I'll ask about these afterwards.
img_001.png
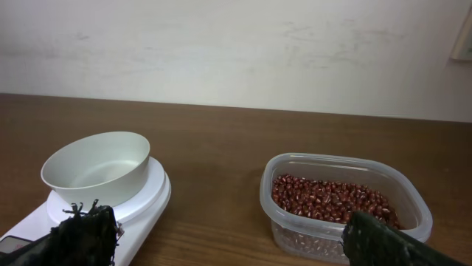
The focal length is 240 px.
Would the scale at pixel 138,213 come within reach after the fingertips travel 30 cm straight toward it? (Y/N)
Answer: Y.
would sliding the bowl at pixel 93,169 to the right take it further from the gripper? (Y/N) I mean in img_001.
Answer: N.
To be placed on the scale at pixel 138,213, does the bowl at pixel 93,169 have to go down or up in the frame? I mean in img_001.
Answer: Down.
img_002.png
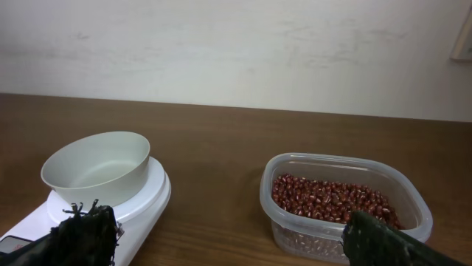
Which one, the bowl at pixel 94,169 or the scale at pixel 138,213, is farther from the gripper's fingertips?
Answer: The bowl.
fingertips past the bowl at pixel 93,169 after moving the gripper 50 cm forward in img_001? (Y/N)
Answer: Y.
